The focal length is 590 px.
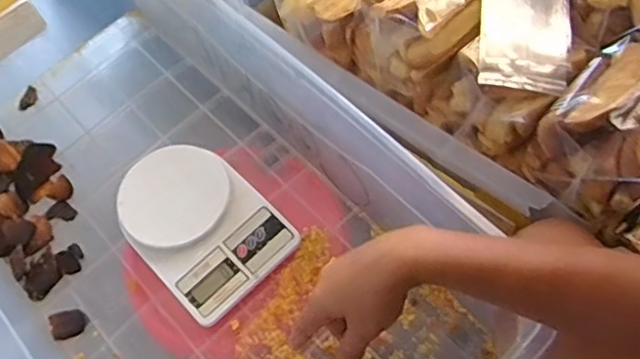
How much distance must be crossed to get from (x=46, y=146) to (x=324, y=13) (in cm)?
43.2

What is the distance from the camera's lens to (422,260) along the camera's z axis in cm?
42.0

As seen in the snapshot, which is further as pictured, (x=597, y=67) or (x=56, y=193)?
(x=56, y=193)

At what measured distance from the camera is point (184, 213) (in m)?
0.719

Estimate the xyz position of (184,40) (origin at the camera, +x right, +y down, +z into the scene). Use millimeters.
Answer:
(-191, -196, 835)

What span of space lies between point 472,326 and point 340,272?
27.7cm

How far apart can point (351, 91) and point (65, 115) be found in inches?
17.45

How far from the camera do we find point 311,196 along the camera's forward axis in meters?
0.765

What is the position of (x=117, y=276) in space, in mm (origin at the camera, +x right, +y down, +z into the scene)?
(-251, 120, 732)

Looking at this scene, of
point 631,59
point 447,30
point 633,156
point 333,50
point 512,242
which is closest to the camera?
point 512,242

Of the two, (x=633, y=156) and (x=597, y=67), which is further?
(x=597, y=67)

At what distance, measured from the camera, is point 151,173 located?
736 mm

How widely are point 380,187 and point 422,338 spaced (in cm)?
17.6

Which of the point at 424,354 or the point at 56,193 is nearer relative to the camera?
the point at 424,354

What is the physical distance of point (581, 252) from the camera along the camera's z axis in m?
0.419

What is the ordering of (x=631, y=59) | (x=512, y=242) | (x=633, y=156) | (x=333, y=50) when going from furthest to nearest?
(x=333, y=50)
(x=631, y=59)
(x=633, y=156)
(x=512, y=242)

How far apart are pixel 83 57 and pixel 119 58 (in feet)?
0.215

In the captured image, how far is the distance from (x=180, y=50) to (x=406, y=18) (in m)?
0.395

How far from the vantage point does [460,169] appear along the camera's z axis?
64.8cm

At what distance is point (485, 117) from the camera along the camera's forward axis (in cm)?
64.3

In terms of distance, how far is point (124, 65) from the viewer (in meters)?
0.897

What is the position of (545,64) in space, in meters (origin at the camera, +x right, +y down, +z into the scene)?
(0.243, -0.123, 0.635)

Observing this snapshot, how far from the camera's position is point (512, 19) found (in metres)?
0.642
